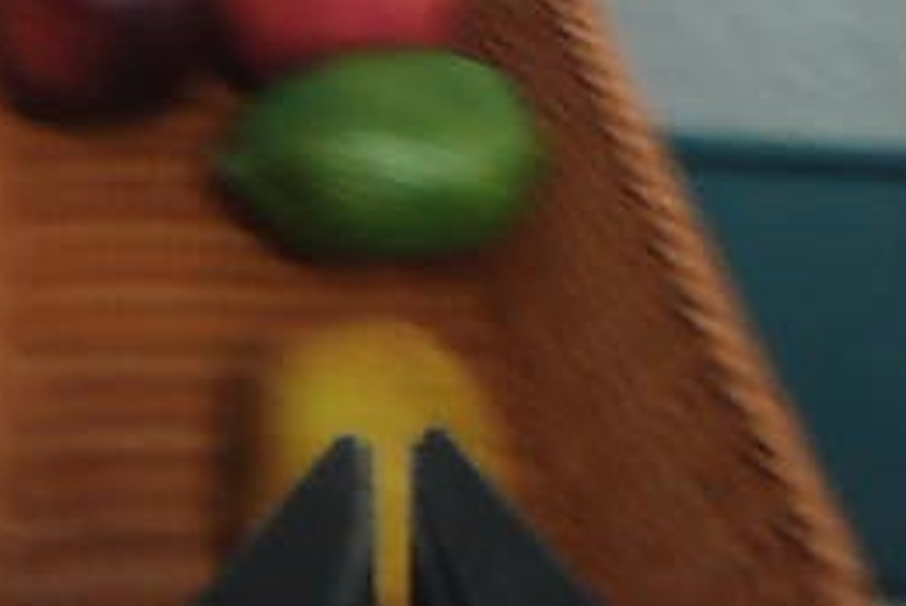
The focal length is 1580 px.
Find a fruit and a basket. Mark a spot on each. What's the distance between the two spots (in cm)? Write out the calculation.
Fruit: at (379, 152), depth ≈ 38.5 cm
Basket: at (61, 306), depth ≈ 38.0 cm
Gap across the image ≈ 8.4 cm
Depth gap = 38.5 − 38.0 = 0.5 cm
Distance = √(gap across the image² + depth gap²) = √(8.4² + 0.5²) = 8.4 cm
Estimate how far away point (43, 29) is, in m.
0.399
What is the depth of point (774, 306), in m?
0.468
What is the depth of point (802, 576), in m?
0.322
